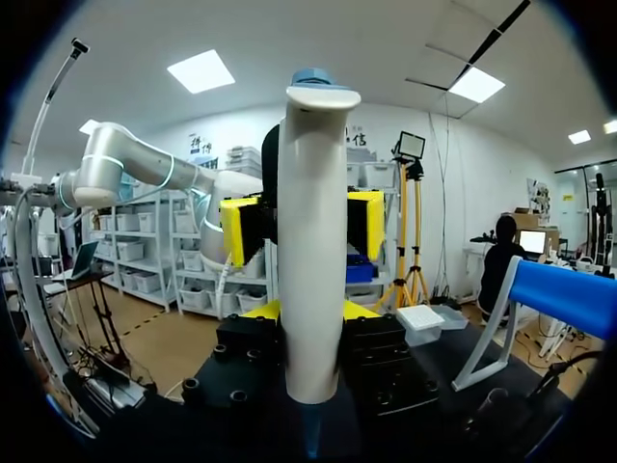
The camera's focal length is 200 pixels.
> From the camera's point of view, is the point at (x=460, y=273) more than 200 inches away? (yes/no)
No.
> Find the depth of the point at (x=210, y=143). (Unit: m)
2.343 meters.
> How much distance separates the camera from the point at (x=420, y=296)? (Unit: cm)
213.2 centimeters.
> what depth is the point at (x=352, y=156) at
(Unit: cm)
226.1 centimeters.
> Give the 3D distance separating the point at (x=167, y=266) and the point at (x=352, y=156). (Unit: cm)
264.0 centimeters.
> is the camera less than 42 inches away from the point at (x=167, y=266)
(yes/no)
No.
